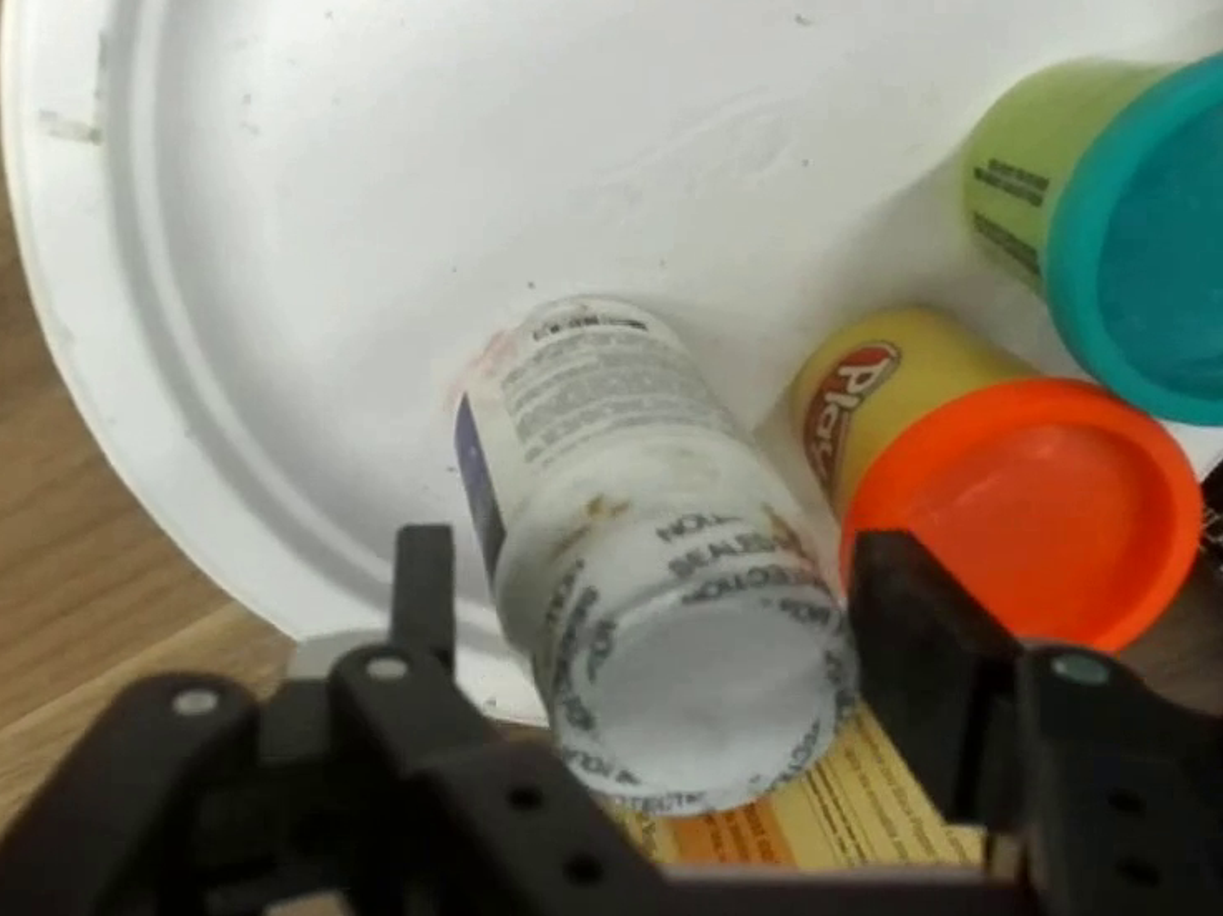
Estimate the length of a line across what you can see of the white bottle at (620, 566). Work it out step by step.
Actual span ≈ 4.2 cm
Endpoints: (503, 622), (783, 489)
Apparent span = sqrt((783 - 503)^2 + (622 - 489)^2) = 310 px
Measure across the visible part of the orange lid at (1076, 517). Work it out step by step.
Actual span ≈ 4.8 cm
Endpoints: (886, 450), (1193, 559)
Apparent span = sqrt((1193 - 886)^2 + (559 - 450)^2) = 326 px
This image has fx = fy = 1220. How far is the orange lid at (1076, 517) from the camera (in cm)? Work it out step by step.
Distance from the camera = focal length * actual span / apparent span = 1220 * 4.8 / 326 = 18.0 cm
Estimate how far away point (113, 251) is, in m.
0.187
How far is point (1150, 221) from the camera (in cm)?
16.2
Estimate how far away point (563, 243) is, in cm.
21.0
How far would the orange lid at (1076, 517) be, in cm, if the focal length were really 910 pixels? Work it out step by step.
Distance from the camera = focal length * actual span / apparent span = 910 * 4.8 / 326 = 13.4 cm
